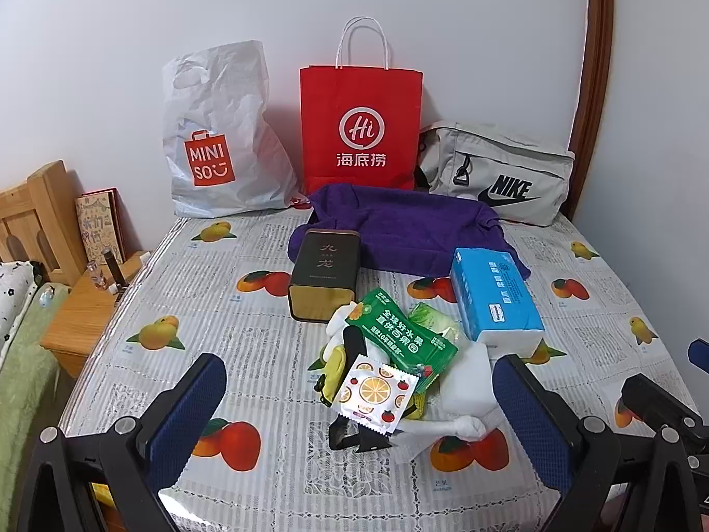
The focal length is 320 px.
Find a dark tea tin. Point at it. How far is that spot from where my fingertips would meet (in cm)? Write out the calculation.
Where the fingertips would meet: pixel (359, 348), depth: about 13.1 cm
Dark tea tin: pixel (324, 274), depth: about 37.2 cm
Forward = object depth - fingertip depth = 37.2 - 13.1 = 24.1 cm
Right of the fingertips: about -4.1 cm
Down from the fingertips: about -2.5 cm
Distance = sqrt(forward^2 + right^2 + down^2) = sqrt(24.1^2 + (-4.1)^2 + (-2.5)^2) = 24.6 cm
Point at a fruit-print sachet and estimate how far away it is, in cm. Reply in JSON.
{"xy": [377, 391], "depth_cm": 27.9}
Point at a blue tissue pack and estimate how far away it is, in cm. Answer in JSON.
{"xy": [496, 297], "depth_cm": 35.6}
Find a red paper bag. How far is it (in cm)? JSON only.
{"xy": [361, 128], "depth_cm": 56.3}
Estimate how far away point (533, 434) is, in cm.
7.3
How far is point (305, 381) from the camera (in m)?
0.32
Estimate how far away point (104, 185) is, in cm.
66.1
